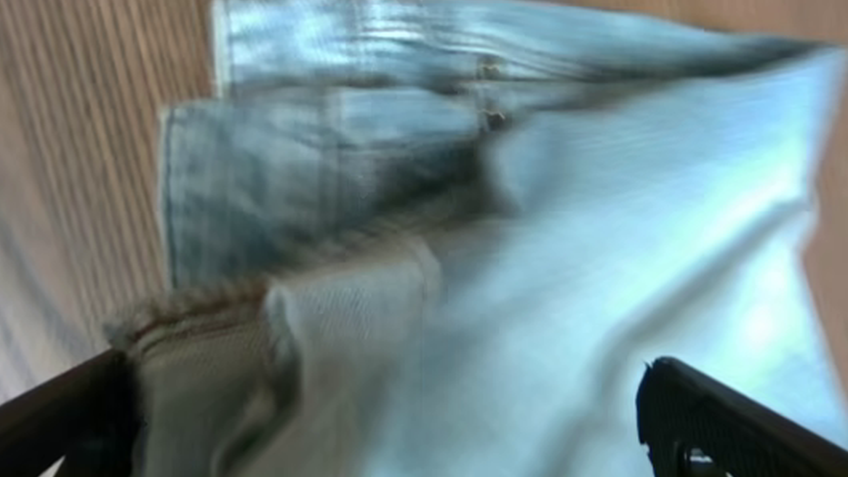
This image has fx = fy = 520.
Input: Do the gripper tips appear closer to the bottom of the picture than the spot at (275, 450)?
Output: nope
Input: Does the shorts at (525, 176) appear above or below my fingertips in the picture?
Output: above
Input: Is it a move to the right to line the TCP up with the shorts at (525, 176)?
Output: yep
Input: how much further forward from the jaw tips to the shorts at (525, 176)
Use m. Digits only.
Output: 0.104
